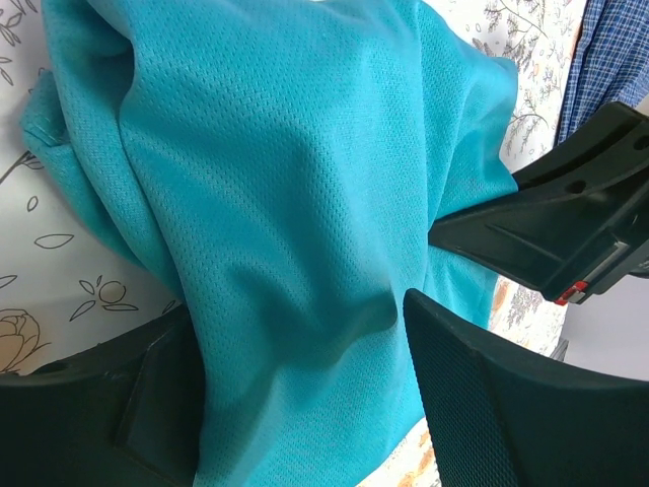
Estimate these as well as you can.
Measured from the fingertips, the teal cloth seen at (269, 151) is 6.6 centimetres away.
